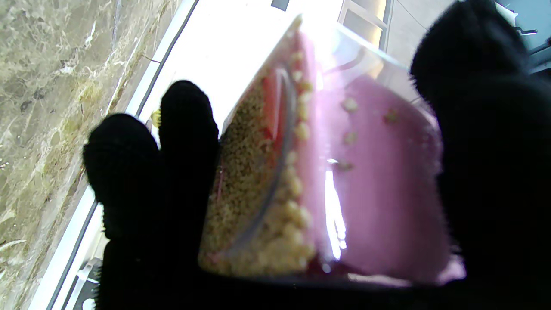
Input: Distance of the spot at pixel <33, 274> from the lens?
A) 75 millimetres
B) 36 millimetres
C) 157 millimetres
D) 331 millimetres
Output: D
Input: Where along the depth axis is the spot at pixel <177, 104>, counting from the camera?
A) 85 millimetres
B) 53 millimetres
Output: A
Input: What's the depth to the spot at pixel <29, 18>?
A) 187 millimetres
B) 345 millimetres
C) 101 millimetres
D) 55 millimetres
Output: A
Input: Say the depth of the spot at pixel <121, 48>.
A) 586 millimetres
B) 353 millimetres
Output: B
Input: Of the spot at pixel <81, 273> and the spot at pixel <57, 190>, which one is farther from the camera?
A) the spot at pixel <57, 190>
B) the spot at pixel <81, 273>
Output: B
